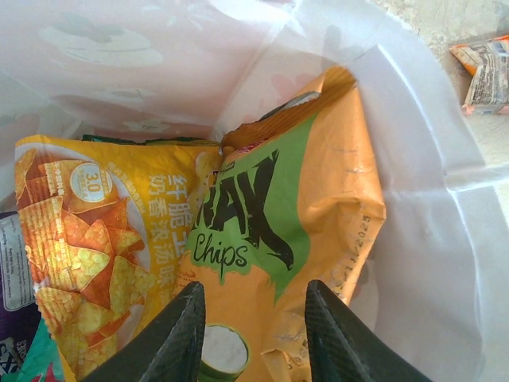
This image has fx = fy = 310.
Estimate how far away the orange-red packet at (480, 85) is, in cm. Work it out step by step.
True size ≈ 8.4 cm
Edge pixels: (479, 40), (481, 112)
Apparent size = √((481 − 479)² + (112 − 40)²) = 72 px
Depth = focal length × true size ÷ apparent size = 310 × 8.4 ÷ 72 = 36.2 cm
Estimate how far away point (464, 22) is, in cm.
38.0
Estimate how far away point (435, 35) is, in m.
0.371
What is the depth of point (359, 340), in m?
0.062
